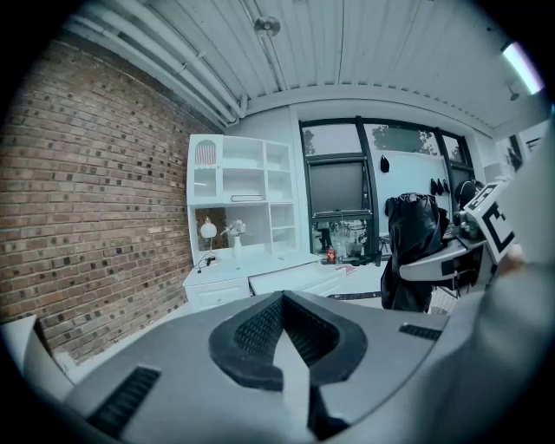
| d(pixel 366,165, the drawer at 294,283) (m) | 1.81 |
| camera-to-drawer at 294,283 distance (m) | 0.76 |
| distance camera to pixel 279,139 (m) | 1.51 |
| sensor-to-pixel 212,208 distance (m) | 1.53 |
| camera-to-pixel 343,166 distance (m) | 1.70 |
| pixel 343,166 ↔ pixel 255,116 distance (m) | 1.48 |
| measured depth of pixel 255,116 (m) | 1.58 |
